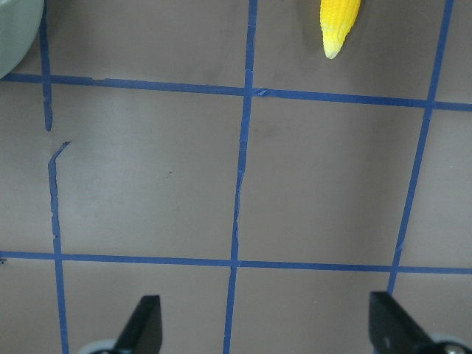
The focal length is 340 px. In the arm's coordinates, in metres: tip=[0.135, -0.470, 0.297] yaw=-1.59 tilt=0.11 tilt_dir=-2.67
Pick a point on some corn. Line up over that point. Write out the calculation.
Corn: at (338, 14)
Going straight down, the gripper lands at: (236, 176)
Gap right in the image ≈ 0.113 m
Gap up in the image ≈ 0.186 m
Image right, in the arm's axes = (cos(yaw), sin(yaw)) = (cos(-1.59), sin(-1.59)) = (-0.019, -1.000)
Image up, in the arm's axes = (-sin(yaw), cos(yaw)) = (1.000, -0.019)
Move = gap right × image right + gap up × image up = 0.113 × (-0.019, -1.000) + 0.186 × (1.000, -0.019) = (0.184, -0.117) m
New position = tip + move = (0.135, -0.470) + (0.184, -0.117) = (0.319, -0.587) m
Distance to move = √(0.184² + (-0.117)²) = 0.218 m
Already lined up (within 0.02 m)? 0.218 ≥ 0.02, so no
